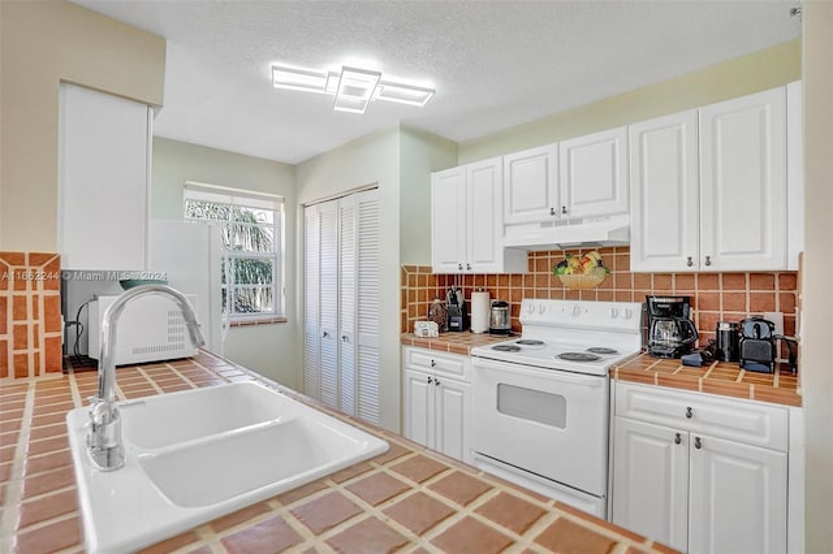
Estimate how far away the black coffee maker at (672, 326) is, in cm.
209.9
